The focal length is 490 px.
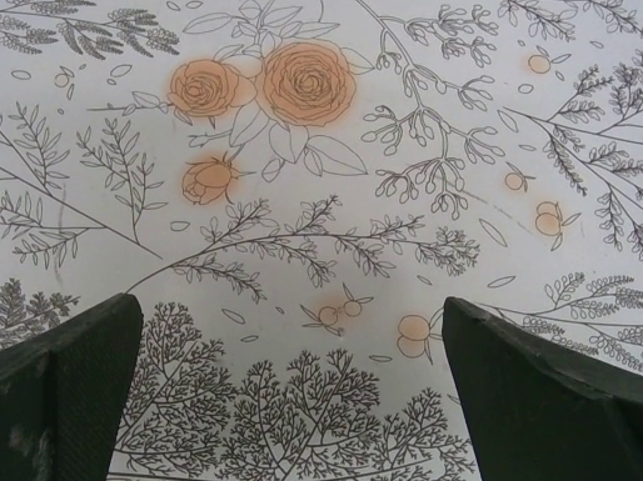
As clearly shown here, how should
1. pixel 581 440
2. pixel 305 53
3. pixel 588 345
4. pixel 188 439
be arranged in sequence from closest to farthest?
pixel 581 440 < pixel 188 439 < pixel 588 345 < pixel 305 53

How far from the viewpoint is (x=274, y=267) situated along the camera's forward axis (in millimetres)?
177

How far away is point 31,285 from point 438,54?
0.598 feet

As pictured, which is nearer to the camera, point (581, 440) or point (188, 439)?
point (581, 440)

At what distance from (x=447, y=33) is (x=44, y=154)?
17.0 cm

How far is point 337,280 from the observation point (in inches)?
6.99

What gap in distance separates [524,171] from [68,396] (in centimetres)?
17.4

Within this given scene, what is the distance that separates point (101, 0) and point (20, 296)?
0.127 m

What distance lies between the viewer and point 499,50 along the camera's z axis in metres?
0.209

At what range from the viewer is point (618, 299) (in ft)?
0.608

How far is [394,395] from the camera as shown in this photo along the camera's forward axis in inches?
6.65

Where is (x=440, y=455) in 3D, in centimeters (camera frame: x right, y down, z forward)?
(4.0, 7.2, 16.5)

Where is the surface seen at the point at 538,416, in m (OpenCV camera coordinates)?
(0.039, 0.032, 0.091)

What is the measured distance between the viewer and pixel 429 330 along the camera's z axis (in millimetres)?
176

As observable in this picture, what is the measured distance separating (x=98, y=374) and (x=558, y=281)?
15.8 cm

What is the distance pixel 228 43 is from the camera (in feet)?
0.654

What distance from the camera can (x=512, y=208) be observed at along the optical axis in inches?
7.53

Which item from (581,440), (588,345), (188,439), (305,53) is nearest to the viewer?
(581,440)

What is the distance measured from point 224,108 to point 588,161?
145 millimetres

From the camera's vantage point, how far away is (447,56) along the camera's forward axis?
20.6 centimetres

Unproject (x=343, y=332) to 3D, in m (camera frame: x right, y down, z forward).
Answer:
(0.007, 0.033, 0.173)

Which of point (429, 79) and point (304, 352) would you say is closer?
point (304, 352)
